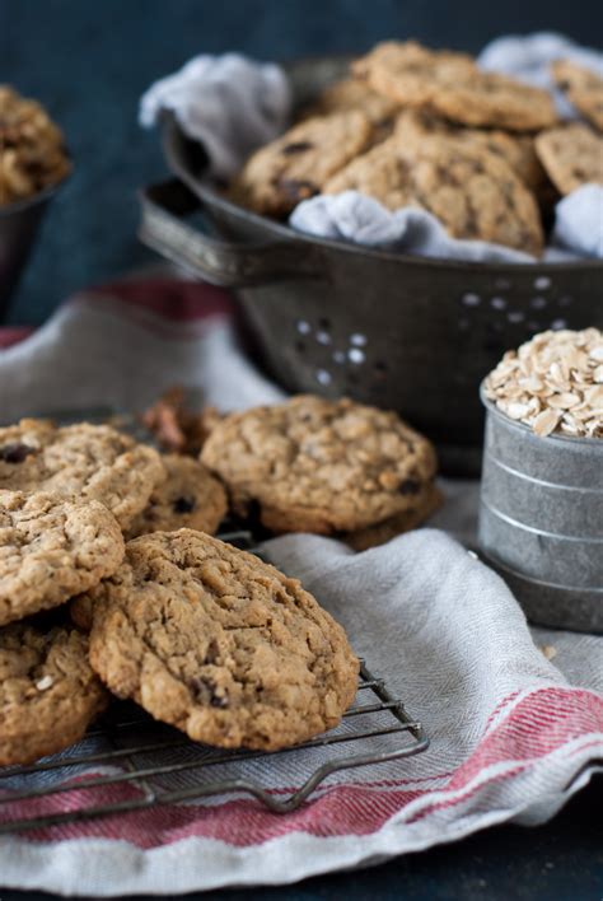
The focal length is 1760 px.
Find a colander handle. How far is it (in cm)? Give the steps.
Position in the image: (211, 248)
Edge pixels: (141, 211), (316, 274)
Apparent size = √((316 − 141)² + (274 − 211)²) = 186 px
Real size ≈ 8.5 cm
Depth = focal length × real size / apparent size = 1760 × 8.5 / 186 = 80.4 cm
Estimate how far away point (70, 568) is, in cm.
62.3
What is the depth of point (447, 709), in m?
0.677
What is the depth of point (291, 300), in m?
0.857
